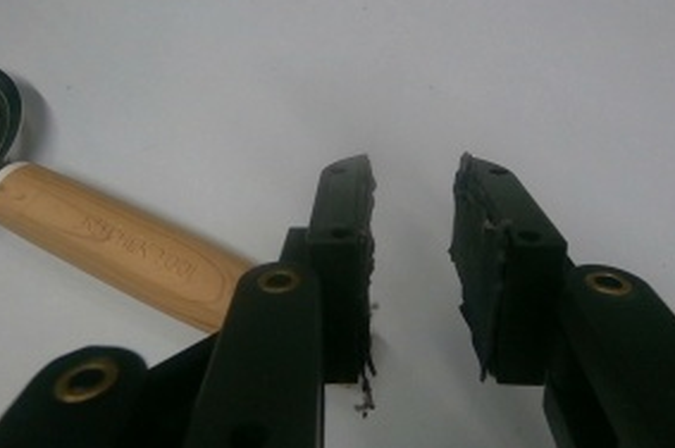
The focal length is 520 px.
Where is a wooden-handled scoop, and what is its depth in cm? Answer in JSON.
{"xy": [82, 239], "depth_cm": 14.7}
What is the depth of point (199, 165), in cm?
18.0
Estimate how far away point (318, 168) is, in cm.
17.9
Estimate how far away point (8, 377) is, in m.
0.146
